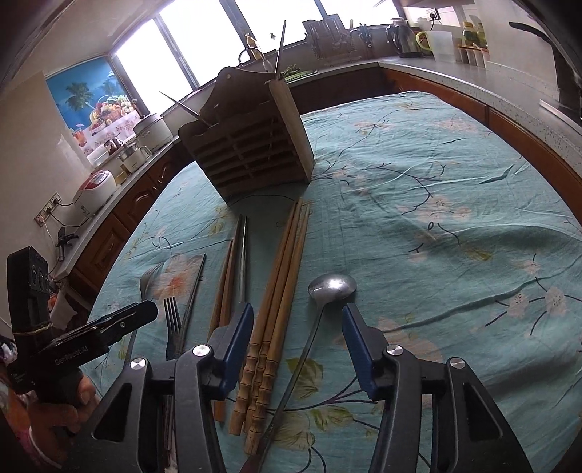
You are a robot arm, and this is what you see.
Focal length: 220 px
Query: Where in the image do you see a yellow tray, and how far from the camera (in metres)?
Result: Not in the image
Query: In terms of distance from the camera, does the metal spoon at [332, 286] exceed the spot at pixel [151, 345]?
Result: Nope
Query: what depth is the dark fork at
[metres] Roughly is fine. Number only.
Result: 0.19
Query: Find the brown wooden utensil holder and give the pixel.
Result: [251, 145]
